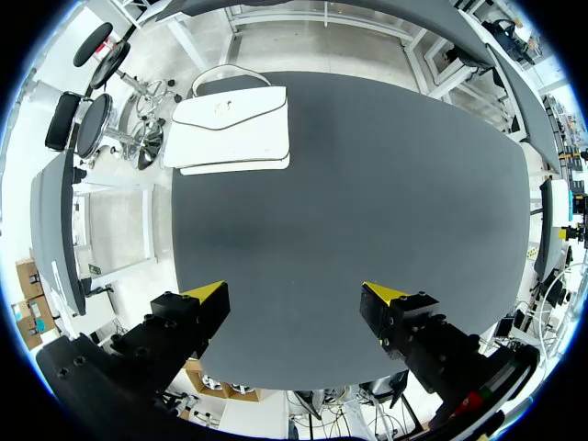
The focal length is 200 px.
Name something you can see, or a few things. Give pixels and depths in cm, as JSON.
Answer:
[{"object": "thin handle", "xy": [228, 67], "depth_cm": 30.8}]

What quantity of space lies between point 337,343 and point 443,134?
19.86 inches

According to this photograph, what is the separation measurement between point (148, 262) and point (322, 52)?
6.493 ft

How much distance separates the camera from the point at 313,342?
1.069 ft

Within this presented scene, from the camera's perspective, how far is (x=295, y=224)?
12.53 inches

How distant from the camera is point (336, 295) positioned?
1.057 feet

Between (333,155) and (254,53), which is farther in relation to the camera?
(254,53)

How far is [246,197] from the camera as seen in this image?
31.7 cm

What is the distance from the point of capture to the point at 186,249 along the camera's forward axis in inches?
12.63

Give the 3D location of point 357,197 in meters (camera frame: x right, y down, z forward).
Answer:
(0.108, -0.035, 0.316)

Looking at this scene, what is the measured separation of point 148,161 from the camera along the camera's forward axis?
1.094 m

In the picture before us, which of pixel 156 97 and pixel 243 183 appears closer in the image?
pixel 243 183

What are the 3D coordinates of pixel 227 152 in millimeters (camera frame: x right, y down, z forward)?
(-93, -93, 251)

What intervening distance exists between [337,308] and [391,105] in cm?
41.2

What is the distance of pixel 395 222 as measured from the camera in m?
0.318

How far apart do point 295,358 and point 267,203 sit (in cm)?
31.9

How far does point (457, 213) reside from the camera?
316 mm
